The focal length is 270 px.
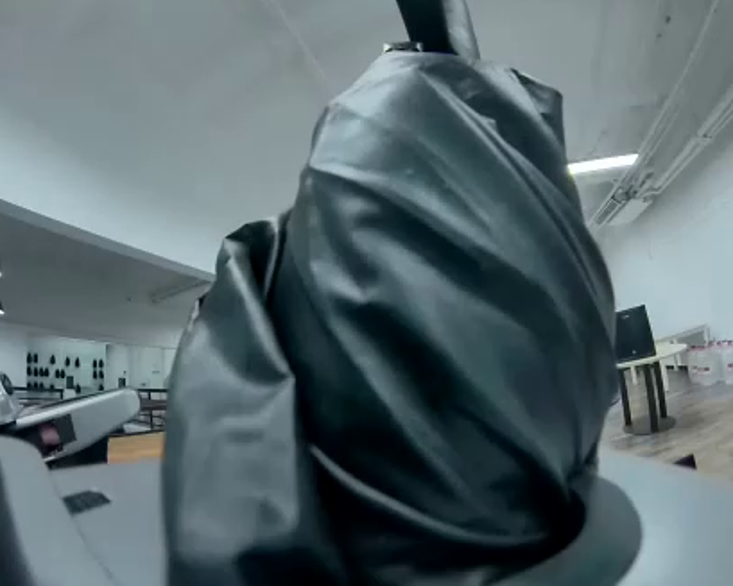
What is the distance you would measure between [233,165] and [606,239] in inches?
244.63

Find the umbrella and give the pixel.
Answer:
[414, 366]

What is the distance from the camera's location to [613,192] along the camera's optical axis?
3091 mm

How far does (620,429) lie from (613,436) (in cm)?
19.7

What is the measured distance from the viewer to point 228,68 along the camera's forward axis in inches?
74.59

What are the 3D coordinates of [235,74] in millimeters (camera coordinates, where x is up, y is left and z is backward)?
(1975, 1252, -1980)

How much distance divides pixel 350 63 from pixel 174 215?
7.039 feet

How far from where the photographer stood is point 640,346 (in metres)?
1.77

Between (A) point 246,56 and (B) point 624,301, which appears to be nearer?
(A) point 246,56

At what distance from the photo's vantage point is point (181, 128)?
217.2cm

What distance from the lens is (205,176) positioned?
8.581 ft

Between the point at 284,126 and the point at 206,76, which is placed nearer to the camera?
the point at 206,76

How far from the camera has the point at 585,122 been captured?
2.43 metres

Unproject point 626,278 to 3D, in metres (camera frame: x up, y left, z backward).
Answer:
(0.244, -4.688, -3.624)

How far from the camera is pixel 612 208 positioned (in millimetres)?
3405

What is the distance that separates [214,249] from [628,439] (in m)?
4.69

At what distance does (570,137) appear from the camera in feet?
8.75
